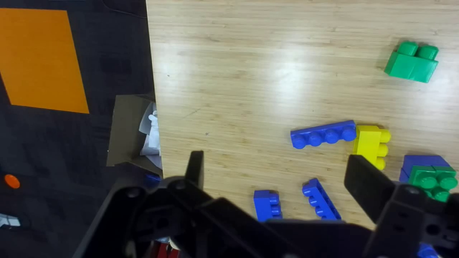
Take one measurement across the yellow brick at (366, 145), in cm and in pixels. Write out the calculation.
Actual span ≈ 6.4 cm
Endpoints: (354, 143), (387, 149)
Span in the image = √((387 - 354)² + (149 - 143)²) = 34 px
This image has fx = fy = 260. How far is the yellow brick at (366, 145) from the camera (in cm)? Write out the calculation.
Distance = focal length · actual span / span in the image = 260 · 6.4 / 34 = 48.9 cm
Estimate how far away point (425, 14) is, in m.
0.441
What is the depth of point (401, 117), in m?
0.518
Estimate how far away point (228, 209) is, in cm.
9.2
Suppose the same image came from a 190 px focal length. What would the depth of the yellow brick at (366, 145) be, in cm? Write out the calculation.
Distance = focal length · actual span / span in the image = 190 · 6.4 / 34 = 35.8 cm
